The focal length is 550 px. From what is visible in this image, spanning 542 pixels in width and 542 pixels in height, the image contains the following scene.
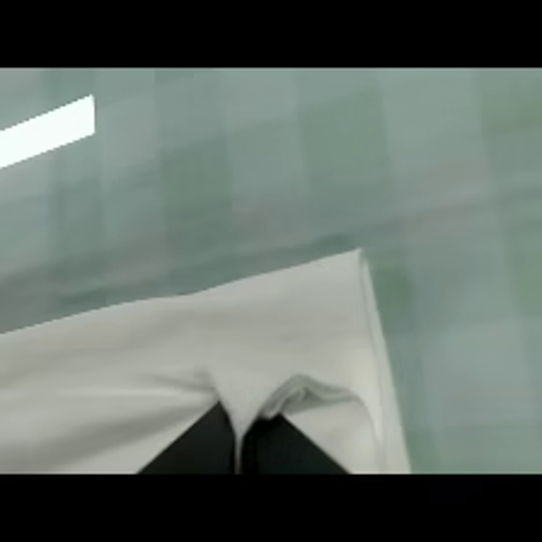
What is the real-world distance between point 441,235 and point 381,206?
2.9 centimetres

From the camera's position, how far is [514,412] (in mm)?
213

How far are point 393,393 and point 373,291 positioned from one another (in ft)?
0.144

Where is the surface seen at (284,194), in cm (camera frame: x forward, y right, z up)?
(26.4, 2.3, 5.1)

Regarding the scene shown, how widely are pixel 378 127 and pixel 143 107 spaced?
129 millimetres

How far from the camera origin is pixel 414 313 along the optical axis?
23.3cm

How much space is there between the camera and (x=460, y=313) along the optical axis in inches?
8.90

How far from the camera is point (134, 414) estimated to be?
0.260 m

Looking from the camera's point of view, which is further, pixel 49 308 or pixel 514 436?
pixel 49 308

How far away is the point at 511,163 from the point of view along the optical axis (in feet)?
0.742

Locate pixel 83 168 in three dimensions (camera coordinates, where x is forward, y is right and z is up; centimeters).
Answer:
(31.5, -8.6, 7.6)

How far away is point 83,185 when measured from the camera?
31.3cm

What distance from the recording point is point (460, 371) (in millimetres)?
223

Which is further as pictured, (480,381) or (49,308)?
(49,308)

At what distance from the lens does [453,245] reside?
231 mm

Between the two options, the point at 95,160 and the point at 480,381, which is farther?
the point at 95,160

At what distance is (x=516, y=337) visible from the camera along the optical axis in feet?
0.709

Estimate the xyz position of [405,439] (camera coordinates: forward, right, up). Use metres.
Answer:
(0.227, 0.069, -0.056)

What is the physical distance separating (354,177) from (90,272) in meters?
0.148

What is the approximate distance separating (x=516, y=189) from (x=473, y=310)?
5.2 centimetres

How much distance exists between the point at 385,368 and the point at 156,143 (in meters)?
0.167
